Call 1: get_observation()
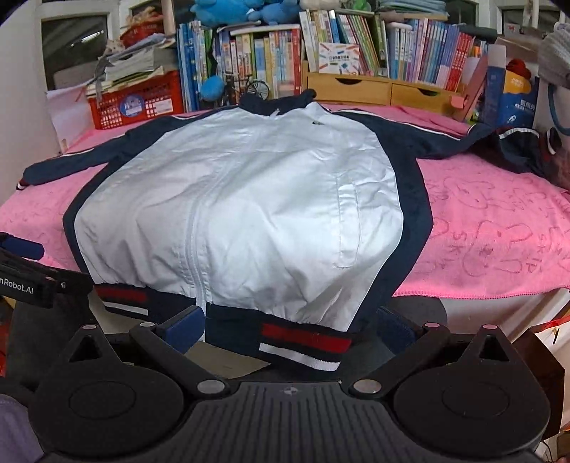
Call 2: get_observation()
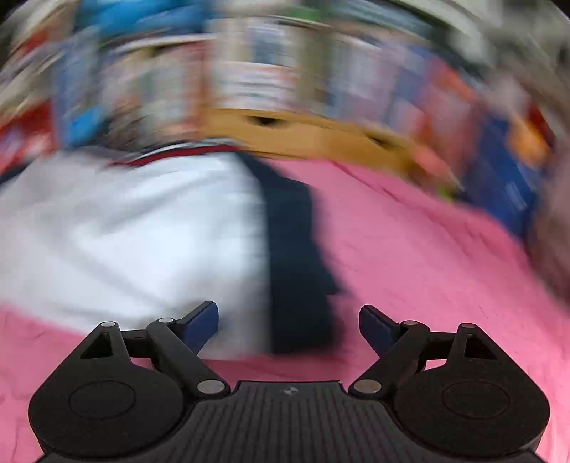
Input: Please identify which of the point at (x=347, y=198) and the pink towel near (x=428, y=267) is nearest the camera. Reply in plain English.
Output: Should be the pink towel near (x=428, y=267).
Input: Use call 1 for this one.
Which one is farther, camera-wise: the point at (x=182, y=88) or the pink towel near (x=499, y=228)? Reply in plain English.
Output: My answer is the point at (x=182, y=88).
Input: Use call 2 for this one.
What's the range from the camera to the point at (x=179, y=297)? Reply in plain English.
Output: Close to 15.7 cm.
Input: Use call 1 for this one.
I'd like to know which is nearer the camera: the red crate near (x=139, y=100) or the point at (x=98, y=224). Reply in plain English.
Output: It looks like the point at (x=98, y=224) is nearer.
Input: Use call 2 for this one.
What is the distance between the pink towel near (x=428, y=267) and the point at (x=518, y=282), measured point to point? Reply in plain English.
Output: 15.1 cm
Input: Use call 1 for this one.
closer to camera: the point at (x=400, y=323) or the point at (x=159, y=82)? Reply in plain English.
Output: The point at (x=400, y=323) is closer to the camera.
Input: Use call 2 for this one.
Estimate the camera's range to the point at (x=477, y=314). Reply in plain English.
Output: Roughly 20.2 cm from the viewpoint.
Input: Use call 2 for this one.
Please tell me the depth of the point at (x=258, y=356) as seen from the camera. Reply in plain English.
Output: 14.5 cm or so.
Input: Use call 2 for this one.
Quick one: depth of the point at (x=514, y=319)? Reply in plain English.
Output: I'd estimate 19.8 cm.
